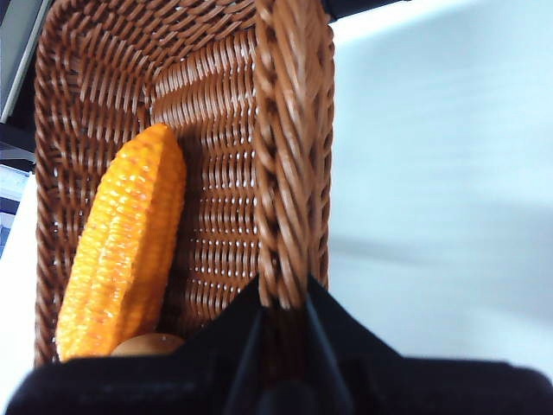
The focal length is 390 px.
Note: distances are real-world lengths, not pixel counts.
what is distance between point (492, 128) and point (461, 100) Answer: about 3.4 cm
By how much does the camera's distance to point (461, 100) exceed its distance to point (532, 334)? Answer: about 6.9 cm
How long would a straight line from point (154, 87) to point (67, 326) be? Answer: about 15.0 cm
